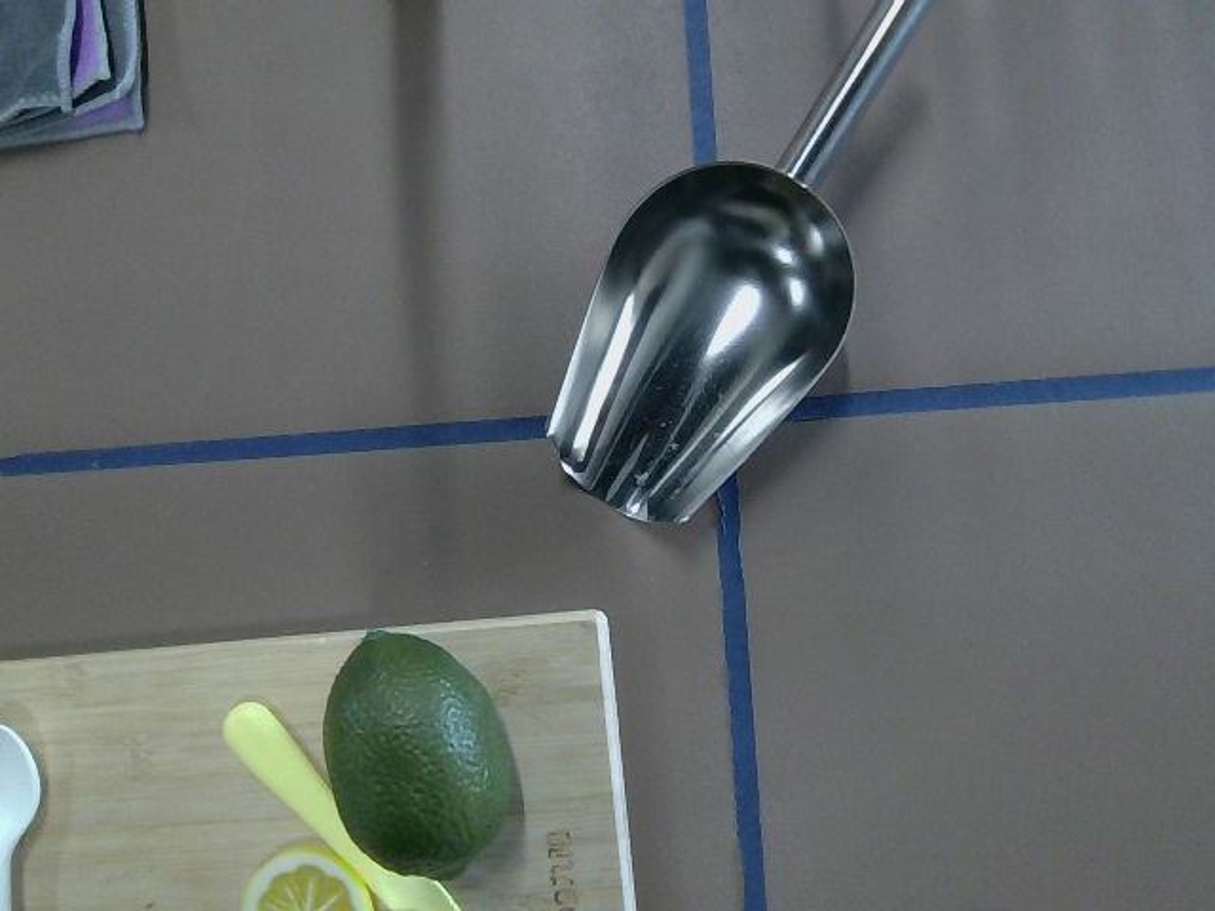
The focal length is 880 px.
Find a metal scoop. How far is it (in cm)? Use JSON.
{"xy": [718, 312], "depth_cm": 35.5}
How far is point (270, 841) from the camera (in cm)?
37.0
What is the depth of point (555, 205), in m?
0.39
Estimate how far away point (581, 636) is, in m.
0.36
